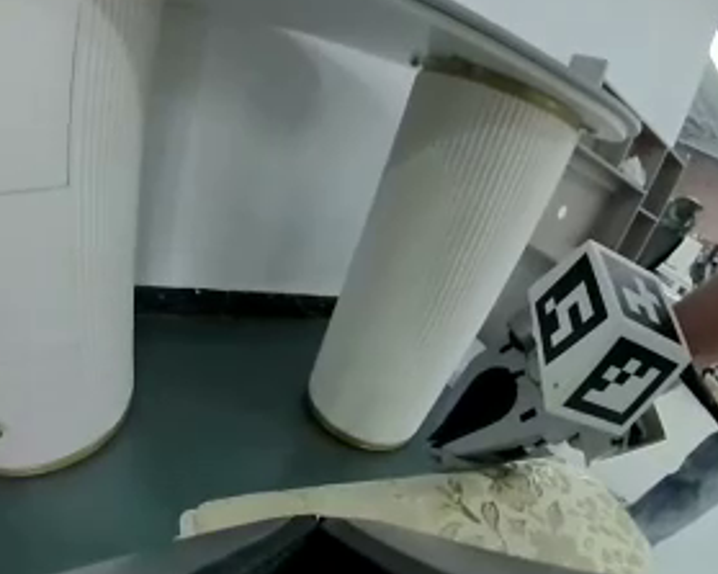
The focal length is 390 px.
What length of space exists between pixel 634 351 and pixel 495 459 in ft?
0.470

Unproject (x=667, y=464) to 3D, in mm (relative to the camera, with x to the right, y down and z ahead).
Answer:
(1732, 923, 1745)

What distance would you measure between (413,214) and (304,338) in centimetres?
59.5

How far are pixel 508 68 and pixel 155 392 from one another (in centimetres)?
85.0

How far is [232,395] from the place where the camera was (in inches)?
32.30

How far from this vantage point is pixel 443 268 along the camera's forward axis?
2.113 ft

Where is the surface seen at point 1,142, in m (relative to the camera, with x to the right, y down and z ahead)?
(-0.331, -0.147, 0.272)

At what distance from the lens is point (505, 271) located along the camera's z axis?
0.689m

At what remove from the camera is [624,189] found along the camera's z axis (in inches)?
60.71

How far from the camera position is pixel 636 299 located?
19.6cm

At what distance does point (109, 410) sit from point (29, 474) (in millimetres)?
179

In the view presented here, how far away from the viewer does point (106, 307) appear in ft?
1.618

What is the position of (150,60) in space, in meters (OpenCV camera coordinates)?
(-0.256, -0.297, 0.424)

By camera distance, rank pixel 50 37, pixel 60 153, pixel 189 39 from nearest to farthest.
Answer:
1. pixel 50 37
2. pixel 60 153
3. pixel 189 39

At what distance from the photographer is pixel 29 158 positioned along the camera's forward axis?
30.2 centimetres

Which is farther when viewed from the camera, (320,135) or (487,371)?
(320,135)

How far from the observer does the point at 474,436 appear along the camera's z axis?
10.97 inches

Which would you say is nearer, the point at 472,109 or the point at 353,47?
the point at 472,109

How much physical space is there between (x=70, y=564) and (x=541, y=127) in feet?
3.094

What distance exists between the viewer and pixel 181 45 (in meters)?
0.690

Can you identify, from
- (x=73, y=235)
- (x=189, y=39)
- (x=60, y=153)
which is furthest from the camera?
(x=189, y=39)

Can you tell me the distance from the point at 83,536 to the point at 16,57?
0.635 m
